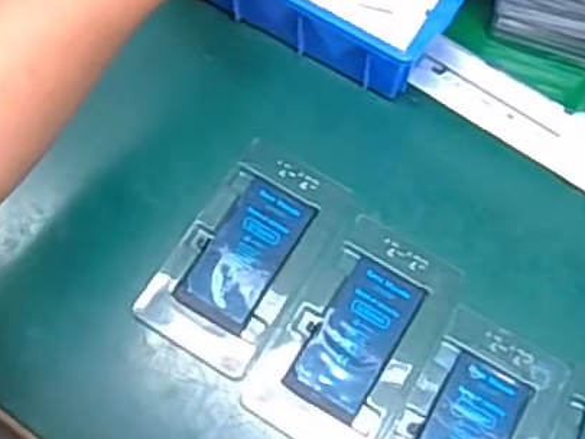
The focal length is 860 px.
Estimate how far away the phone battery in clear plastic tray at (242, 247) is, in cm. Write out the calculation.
Opposite edges: (301, 166), (182, 351)
Physical size ≈ 12.8 cm
Size in the image = √((301 − 182)² + (351 − 166)²) = 220 px
Depth = focal length × physical size / size in the image = 860 × 12.8 / 220 = 50.0 cm
